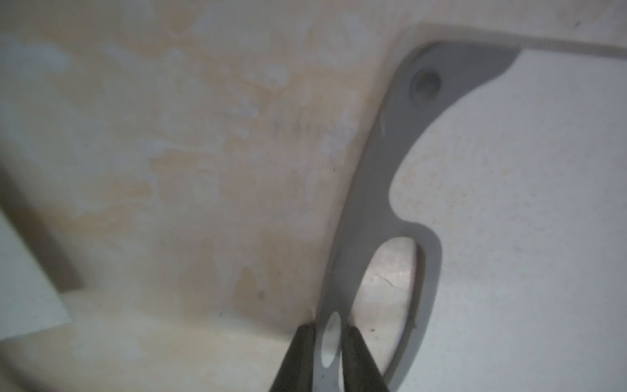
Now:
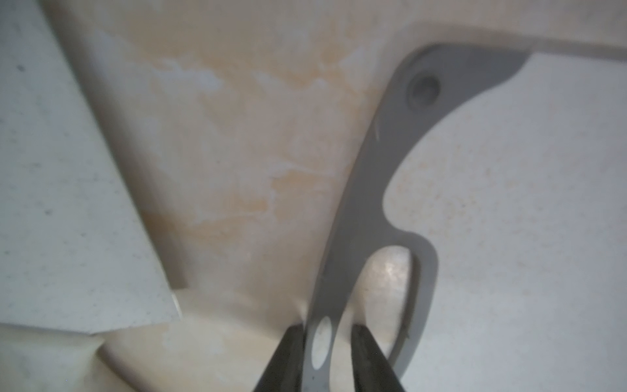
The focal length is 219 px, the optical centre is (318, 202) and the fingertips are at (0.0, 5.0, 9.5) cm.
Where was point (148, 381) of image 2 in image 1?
out of view
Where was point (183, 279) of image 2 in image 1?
[78, 279]
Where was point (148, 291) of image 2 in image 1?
[30, 294]
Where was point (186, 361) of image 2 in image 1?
[105, 369]
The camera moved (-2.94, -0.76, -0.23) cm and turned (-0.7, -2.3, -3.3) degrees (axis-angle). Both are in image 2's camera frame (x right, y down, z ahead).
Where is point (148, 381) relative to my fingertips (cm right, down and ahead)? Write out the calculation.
Same point in image 1: out of view, so can't triangulate
Depth by eye ≈ 10.1 cm
Right of the camera ≈ -7.9 cm
Down from the camera ≈ 7.7 cm
Offset = (right, down, depth) - fingertips = (-7.9, 7.7, 10.1) - (0.0, 5.0, 9.5) = (-7.9, 2.7, 0.6) cm
Between the fingers? no
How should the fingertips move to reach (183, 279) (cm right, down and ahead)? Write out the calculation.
Same point in image 1: (78, 279)
Lens distortion: small
Corrected for the turn = (78, 279) rotated by (0.7, 2.3, 3.3) degrees = (94, 260)
Shift in x = 94 - 183 = -89 px
Pixels from centre = 94 - 318 = -224 px
Depth = (focal length * move right - pixels from centre * move ahead) / shift = (219 * (-2.94) - (-224) * (-0.23)) / (-89) = (-643.86 - 51.52) / (-89) = -695.38 / (-89) = 7.8 cm
Right of the camera ≈ -4.8 cm
Down from the camera ≈ 2.6 cm
Offset = (right, down, depth) - fingertips = (-4.8, 2.6, 7.8) - (0.0, 5.0, 9.5) = (-4.8, -2.4, -1.7) cm
Between the fingers? no
